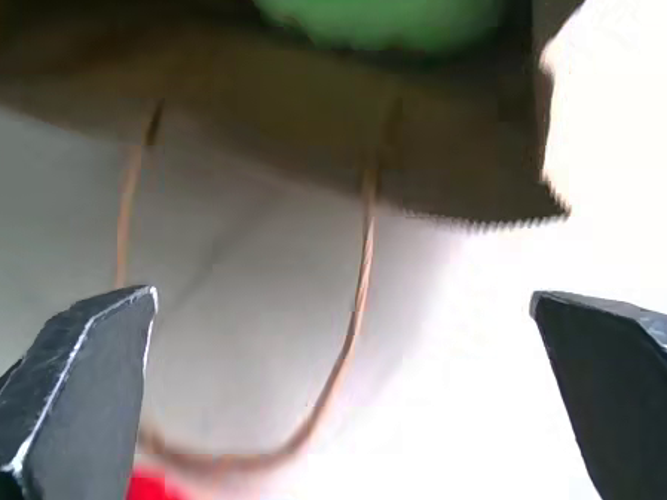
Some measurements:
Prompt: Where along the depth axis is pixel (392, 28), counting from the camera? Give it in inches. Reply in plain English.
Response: Pixel (392, 28) sits 7.7 in from the camera.

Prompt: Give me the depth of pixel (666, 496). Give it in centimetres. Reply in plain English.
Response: Seen from the camera, pixel (666, 496) lies at a depth of 7.1 cm.

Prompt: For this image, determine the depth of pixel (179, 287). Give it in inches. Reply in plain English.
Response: The depth of pixel (179, 287) is 6.6 in.

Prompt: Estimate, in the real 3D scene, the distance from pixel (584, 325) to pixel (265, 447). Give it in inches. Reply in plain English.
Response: The straight-line distance between pixel (584, 325) and pixel (265, 447) is 3.6 in.

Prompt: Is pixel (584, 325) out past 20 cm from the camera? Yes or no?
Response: no

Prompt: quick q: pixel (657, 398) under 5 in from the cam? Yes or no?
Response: yes

